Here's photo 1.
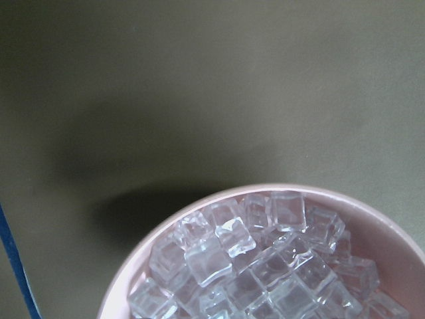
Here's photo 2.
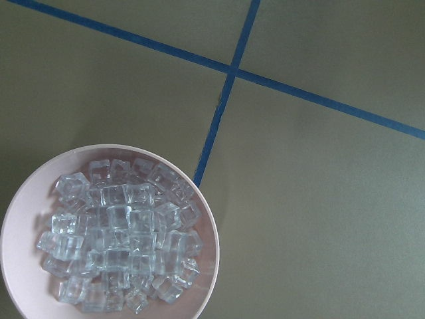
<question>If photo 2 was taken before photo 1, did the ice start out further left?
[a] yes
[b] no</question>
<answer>a</answer>
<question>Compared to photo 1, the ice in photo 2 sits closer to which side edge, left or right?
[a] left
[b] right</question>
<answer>a</answer>
